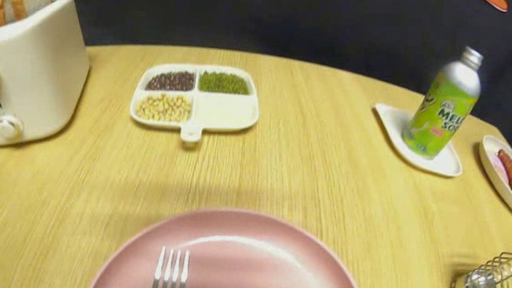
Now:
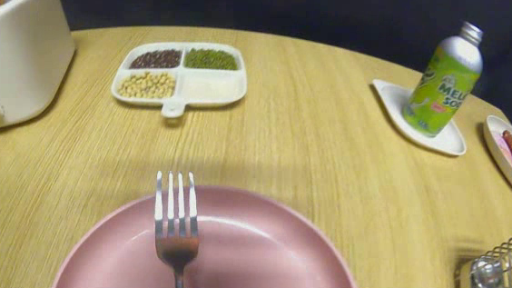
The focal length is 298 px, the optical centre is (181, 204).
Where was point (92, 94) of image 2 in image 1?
[109, 114]
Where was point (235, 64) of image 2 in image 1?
[247, 88]
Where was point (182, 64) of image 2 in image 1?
[197, 87]
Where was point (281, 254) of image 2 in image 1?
[293, 272]
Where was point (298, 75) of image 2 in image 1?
[305, 100]
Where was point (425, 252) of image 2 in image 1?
[422, 268]
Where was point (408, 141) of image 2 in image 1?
[408, 164]
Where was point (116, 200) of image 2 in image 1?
[138, 220]
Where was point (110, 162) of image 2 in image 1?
[130, 182]
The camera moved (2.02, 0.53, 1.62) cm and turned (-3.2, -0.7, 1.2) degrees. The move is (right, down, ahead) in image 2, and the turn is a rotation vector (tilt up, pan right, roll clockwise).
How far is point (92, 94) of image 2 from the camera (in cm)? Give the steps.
In image 1: (109, 114)
Lens distortion: too large to triangulate
Depth by eye ≈ 34.5 cm
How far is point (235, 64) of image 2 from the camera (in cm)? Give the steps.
In image 1: (247, 88)
Lens distortion: too large to triangulate
Depth by eye ≈ 34.8 cm
